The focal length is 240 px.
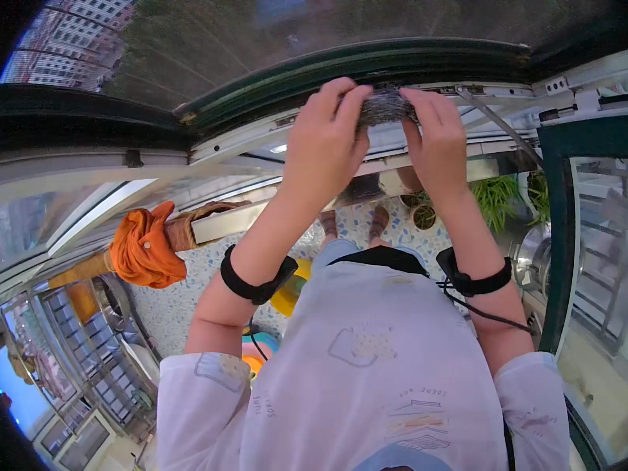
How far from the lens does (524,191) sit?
87.1 centimetres

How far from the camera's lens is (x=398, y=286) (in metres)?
0.382

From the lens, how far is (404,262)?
1.475 ft

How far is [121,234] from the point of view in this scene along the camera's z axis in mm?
406

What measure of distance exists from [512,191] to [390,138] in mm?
1116

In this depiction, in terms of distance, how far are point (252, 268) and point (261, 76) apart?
23.4cm

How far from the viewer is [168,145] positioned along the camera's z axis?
0.285 meters

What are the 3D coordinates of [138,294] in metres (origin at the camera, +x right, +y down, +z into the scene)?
(-1.615, 0.531, 1.722)

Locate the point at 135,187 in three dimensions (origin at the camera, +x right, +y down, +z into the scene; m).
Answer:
(-0.304, -0.080, 0.321)

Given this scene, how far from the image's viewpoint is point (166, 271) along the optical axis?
15.60 inches

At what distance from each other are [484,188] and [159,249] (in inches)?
51.26

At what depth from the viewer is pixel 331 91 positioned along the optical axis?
19.1cm

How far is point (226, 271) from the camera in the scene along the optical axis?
0.896ft

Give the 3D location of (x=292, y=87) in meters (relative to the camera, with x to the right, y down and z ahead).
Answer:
(-0.032, -0.190, 0.268)

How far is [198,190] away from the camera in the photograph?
1.385 metres
